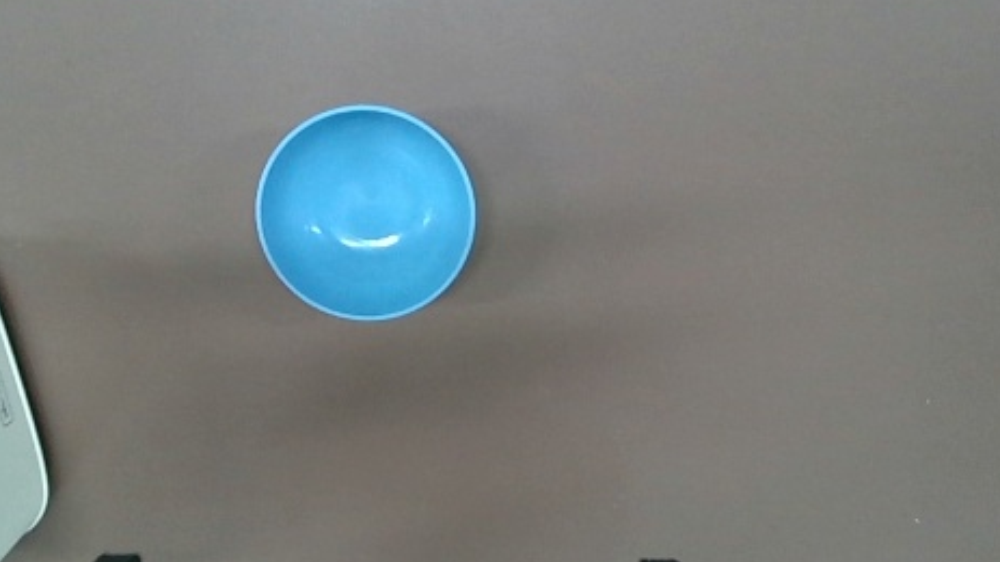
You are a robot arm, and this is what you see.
narrower than 300 mm, the blue bowl seen at 366,197? Answer yes or no.
Yes.
At what distance from the camera does the blue bowl seen at 366,197 appear (millimeters)? Number only.
550
